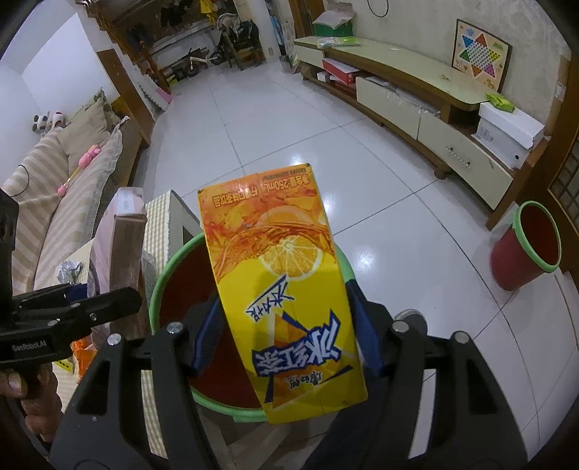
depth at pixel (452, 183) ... 77 cm.
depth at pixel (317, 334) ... 9 cm.
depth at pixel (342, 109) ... 125 cm.
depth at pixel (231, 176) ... 109 cm.
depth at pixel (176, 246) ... 34 cm.
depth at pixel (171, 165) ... 133 cm.
